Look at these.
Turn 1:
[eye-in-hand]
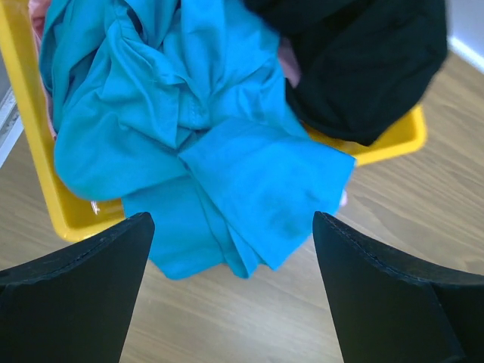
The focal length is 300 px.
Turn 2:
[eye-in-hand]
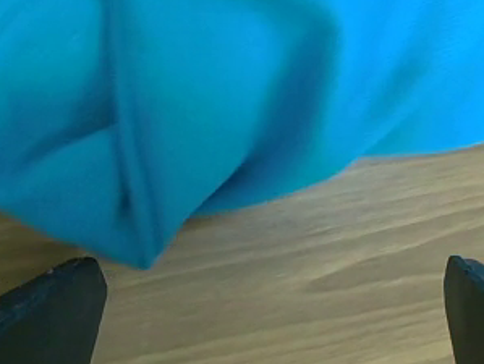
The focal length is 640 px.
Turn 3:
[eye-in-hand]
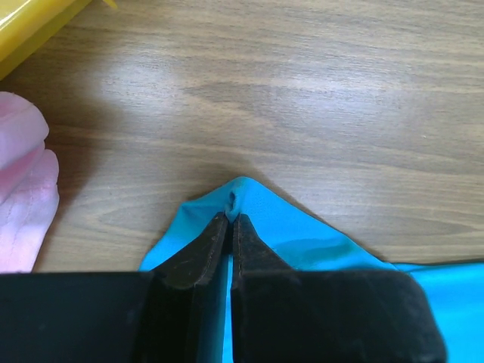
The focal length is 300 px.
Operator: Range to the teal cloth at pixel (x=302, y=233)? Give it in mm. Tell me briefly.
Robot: That's 188 millimeters.
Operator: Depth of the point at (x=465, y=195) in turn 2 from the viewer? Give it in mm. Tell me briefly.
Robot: It's roughly 194 millimeters from the lens.
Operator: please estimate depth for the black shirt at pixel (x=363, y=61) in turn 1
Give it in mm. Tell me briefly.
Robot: Maybe 259 millimeters.
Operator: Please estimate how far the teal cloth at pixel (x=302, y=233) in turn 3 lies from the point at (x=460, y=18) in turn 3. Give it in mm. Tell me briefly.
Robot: roughly 147 millimeters
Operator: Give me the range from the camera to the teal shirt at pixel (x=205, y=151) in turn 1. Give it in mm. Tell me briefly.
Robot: Maybe 225 millimeters.
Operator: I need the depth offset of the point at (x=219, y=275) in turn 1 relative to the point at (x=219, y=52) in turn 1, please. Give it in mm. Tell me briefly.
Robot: Around 103 millimeters, I think.
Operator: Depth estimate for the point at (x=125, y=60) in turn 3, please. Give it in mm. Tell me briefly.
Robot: About 144 millimeters from the camera.
